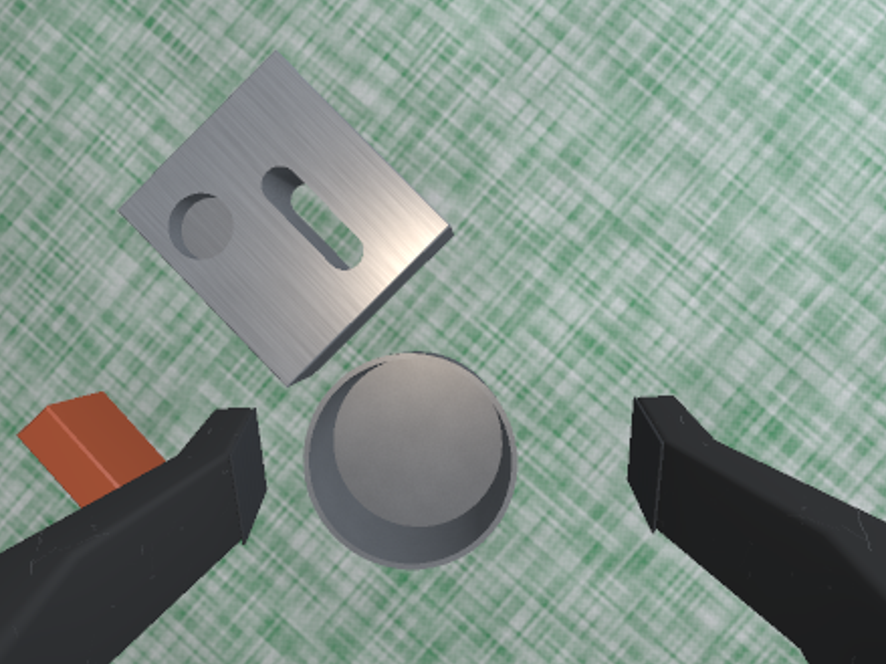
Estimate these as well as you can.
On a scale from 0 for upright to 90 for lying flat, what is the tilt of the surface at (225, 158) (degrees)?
Approximately 90 deg

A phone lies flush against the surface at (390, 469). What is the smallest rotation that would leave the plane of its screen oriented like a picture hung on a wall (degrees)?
Approximately 90 deg

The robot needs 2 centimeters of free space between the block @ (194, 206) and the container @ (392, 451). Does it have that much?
No

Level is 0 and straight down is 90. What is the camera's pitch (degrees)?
Approximately 86 deg

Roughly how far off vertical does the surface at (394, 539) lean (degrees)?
Approximately 4 deg

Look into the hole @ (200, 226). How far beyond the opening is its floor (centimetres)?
Approximately 1 centimeter

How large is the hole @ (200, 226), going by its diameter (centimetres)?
Approximately 2 centimeters

